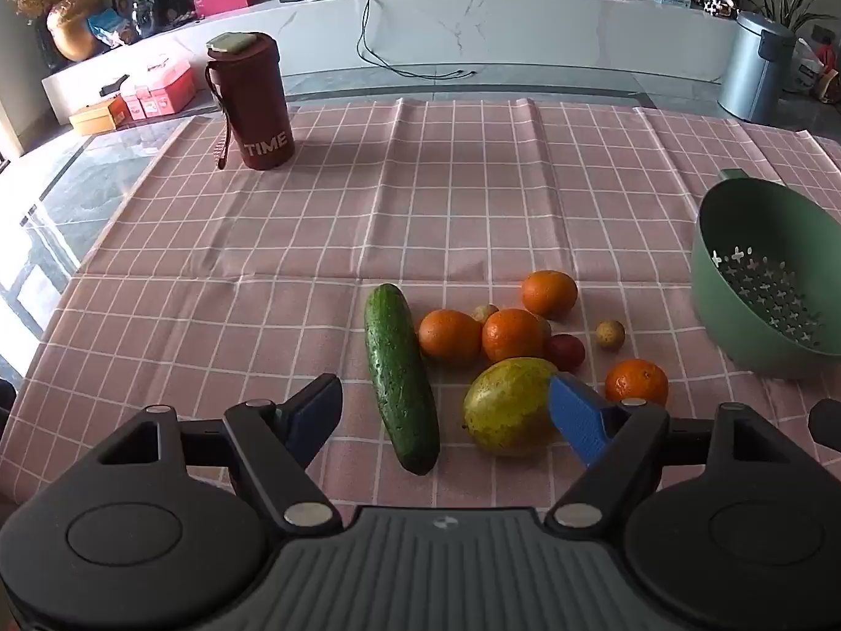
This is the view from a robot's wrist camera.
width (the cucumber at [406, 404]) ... 3.6 cm.
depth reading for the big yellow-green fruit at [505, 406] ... 25.7 cm.
